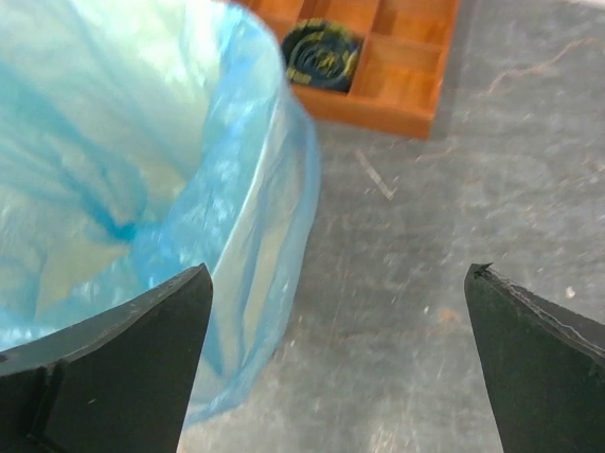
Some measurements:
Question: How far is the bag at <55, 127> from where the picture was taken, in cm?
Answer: approx. 31.9 cm

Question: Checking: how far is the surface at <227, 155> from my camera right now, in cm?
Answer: approx. 22.6 cm

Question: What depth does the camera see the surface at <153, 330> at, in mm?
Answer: approx. 107 mm

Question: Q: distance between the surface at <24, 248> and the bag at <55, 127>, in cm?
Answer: approx. 8.6 cm

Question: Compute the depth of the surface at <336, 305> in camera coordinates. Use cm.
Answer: approx. 44.9 cm

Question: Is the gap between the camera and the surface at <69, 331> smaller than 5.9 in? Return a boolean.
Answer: true

